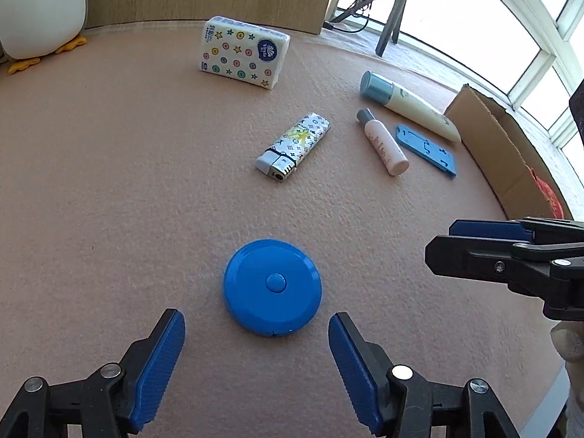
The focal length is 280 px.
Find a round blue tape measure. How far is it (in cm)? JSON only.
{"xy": [271, 282], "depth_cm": 13.4}
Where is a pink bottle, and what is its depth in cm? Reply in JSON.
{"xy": [386, 146], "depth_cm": 20.7}
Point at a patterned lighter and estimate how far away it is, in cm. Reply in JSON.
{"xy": [294, 145], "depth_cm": 18.9}
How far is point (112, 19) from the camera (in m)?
0.269
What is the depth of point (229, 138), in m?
0.194
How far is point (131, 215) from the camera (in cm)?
15.0
